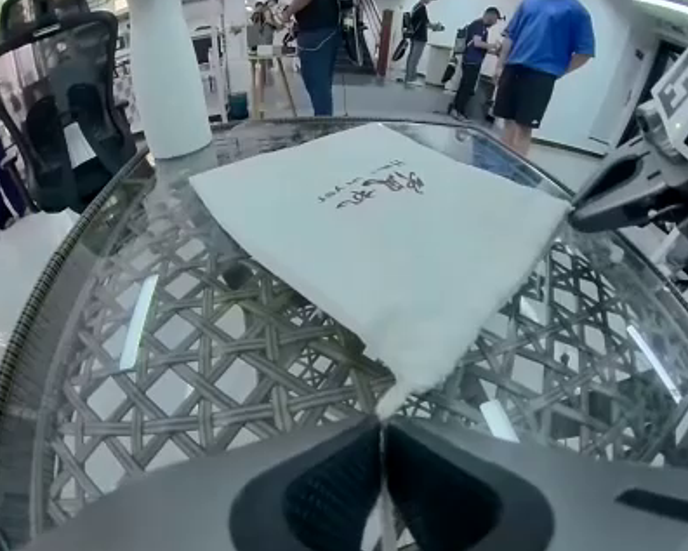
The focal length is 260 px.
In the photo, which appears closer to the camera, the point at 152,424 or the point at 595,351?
the point at 152,424

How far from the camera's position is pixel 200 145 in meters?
0.330

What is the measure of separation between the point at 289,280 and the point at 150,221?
0.173 metres

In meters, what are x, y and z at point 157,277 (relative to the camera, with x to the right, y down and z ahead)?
(-0.141, 0.000, 0.180)

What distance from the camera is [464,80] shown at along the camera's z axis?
2.979 metres

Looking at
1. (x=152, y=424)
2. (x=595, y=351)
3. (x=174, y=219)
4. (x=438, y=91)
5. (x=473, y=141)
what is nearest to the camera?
(x=152, y=424)

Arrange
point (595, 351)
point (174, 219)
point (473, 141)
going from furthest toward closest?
point (473, 141)
point (174, 219)
point (595, 351)

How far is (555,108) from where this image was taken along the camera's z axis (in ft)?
8.469

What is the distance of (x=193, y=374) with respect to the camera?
0.427 ft

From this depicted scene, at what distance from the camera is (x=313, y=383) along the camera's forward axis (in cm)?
12.9

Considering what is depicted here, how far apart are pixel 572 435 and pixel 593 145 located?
214.42 inches

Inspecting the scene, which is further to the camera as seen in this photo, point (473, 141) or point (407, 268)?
point (473, 141)

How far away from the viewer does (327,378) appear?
132 mm

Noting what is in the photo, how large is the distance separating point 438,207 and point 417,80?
16.972ft

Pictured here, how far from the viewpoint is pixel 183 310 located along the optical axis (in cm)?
15.9

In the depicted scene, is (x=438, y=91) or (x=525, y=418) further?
(x=438, y=91)

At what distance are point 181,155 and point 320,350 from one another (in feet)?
1.122

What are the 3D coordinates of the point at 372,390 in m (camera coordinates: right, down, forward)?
(0.014, 0.060, 0.128)

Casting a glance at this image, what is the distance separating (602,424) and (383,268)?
0.562ft

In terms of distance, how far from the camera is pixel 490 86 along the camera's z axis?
9.863 feet

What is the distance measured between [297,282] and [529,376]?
154 mm

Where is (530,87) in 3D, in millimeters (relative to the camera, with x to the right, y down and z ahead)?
(1097, -1180, 1162)

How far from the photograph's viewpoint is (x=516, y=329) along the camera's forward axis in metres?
0.148
